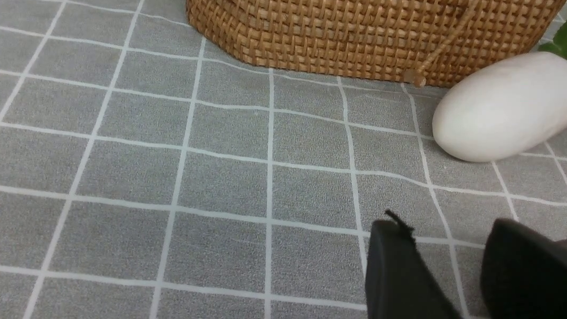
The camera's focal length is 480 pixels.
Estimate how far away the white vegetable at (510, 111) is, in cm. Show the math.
Physical span ≈ 5.5 cm
Edge pixels: (490, 65), (527, 149)
Span in the image = sqrt((527 - 490)^2 + (149 - 65)^2) = 92 px
Depth = focal length * physical span / span in the image = 480 * 5.5 / 92 = 28.7 cm
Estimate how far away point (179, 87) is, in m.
0.298
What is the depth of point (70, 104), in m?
0.270
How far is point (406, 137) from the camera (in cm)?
30.8
